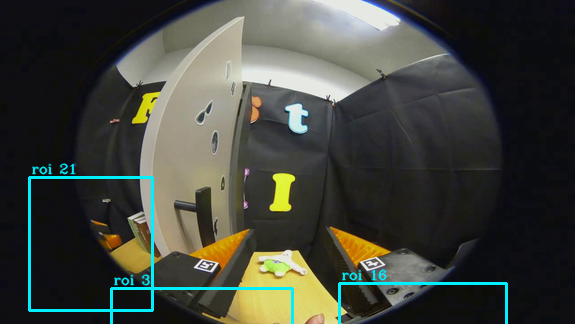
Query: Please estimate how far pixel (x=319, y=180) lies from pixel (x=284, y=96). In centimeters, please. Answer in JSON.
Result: {"answer_cm": 40.0}
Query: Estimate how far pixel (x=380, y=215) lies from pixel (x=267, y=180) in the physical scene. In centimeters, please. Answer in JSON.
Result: {"answer_cm": 36.3}
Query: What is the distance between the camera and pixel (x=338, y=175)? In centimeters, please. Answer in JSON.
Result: {"answer_cm": 49.4}
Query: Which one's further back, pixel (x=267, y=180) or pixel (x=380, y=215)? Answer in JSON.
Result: {"answer": "pixel (x=267, y=180)"}
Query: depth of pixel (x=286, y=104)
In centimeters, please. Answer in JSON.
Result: {"answer_cm": 51.4}
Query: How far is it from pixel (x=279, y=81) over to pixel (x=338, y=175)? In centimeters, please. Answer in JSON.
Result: {"answer_cm": 53.5}
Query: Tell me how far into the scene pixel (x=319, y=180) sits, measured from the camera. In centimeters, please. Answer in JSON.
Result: {"answer_cm": 54.6}
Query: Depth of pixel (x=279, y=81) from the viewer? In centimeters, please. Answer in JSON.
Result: {"answer_cm": 56.3}
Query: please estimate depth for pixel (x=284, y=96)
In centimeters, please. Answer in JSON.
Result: {"answer_cm": 51.4}
